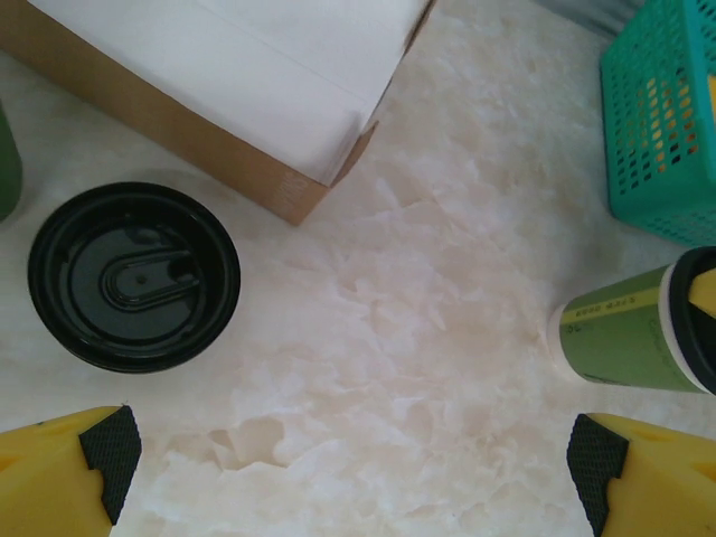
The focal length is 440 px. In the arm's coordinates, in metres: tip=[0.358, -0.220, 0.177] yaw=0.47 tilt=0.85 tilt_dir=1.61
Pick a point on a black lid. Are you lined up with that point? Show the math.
Black lid: pixel (135, 276)
Going straight down, the gripper lands at: (223, 414)
Error right in the picture ≈ -0.051 m
Error up in the picture ≈ 0.065 m
Picture right, in the arm's axes = (cos(yaw), sin(yaw)) = (cos(0.47), sin(0.47)) = (0.892, 0.453)
Picture up, in the arm's axes = (-sin(yaw), cos(yaw)) = (-0.453, 0.892)
Move = error right × picture right + error up × picture up = -0.051 × (0.892, 0.453) + 0.065 × (-0.453, 0.892) = (-0.075, 0.035) m
New position = tip + move = (0.358, -0.220) + (-0.075, 0.035) = (0.283, -0.185) m
Length of the move = √((-0.075)² + 0.035²) = 0.083 m
Lined up (within 0.02 m)? 0.083 ≥ 0.02, so no
